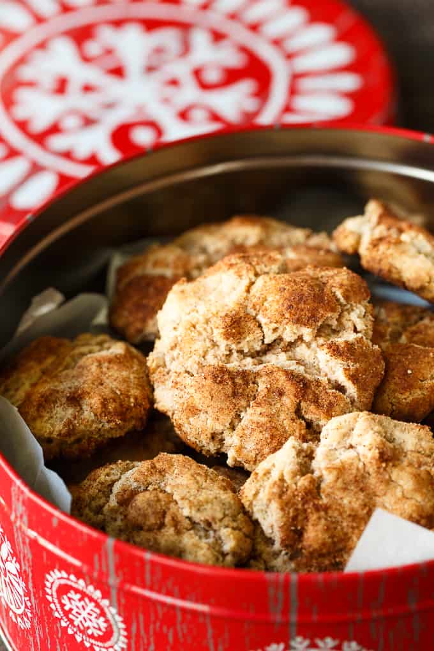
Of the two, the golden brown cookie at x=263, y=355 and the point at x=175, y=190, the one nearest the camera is the golden brown cookie at x=263, y=355.
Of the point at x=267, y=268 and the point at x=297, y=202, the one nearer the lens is the point at x=267, y=268.
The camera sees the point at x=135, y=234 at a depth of 481 millimeters.
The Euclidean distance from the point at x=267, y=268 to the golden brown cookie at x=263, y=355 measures 32 millimeters.
